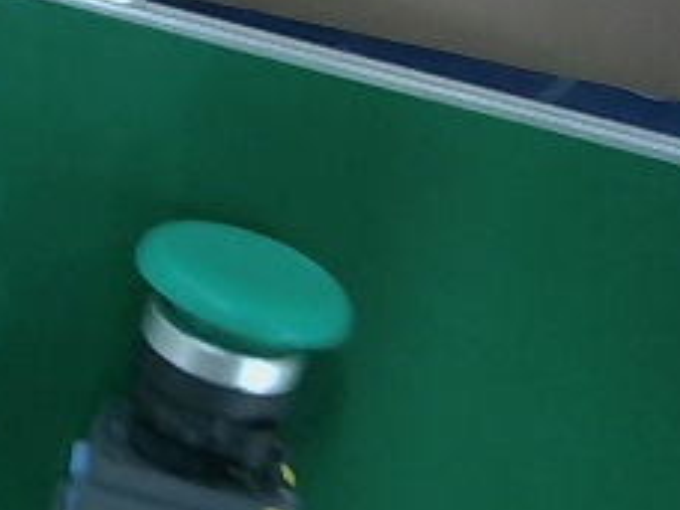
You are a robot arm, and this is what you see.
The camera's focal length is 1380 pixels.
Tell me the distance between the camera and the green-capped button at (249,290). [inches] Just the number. 9.6
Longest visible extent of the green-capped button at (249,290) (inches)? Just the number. 1.6
